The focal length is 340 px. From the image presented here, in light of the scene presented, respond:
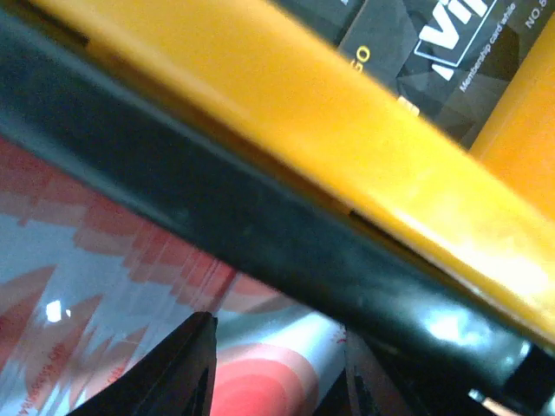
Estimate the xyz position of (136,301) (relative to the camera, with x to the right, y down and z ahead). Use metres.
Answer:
(-0.045, 0.030, 0.109)

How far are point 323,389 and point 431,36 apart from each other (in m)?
0.125

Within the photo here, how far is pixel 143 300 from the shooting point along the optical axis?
4.32 inches

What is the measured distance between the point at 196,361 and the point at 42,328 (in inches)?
2.30

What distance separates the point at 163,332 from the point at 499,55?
0.470 feet

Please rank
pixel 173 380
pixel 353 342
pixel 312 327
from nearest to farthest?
pixel 173 380, pixel 353 342, pixel 312 327

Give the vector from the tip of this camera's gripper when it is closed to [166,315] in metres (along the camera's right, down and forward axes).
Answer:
(-0.037, 0.000, 0.017)

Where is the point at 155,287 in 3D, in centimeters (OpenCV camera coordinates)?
(-3.8, 2.5, 10.9)

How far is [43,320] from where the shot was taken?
0.105m

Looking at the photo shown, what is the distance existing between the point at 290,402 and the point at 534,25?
0.497 feet

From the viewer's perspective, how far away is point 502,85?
0.367 ft

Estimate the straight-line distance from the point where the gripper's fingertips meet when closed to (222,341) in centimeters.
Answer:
2.8

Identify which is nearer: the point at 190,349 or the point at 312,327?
the point at 190,349

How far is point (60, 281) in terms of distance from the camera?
10.4 centimetres

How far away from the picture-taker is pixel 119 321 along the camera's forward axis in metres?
0.110

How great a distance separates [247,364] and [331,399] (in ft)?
0.112

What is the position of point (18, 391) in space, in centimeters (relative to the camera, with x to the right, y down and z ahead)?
(-8.2, 5.8, 10.7)

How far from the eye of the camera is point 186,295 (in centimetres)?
11.0

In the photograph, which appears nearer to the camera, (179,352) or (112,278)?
(179,352)

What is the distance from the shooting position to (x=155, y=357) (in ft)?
0.220

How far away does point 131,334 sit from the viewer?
0.365 feet

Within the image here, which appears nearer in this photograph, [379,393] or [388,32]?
[379,393]

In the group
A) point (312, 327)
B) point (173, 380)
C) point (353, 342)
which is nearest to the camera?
point (173, 380)

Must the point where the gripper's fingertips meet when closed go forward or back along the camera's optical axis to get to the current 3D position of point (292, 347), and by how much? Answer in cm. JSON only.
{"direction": "forward", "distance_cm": 2.1}

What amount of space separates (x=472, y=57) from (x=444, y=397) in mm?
103

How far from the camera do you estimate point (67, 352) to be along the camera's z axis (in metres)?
0.109

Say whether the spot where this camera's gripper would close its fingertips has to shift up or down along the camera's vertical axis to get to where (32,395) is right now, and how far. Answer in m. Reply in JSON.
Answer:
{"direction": "down", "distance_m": 0.025}
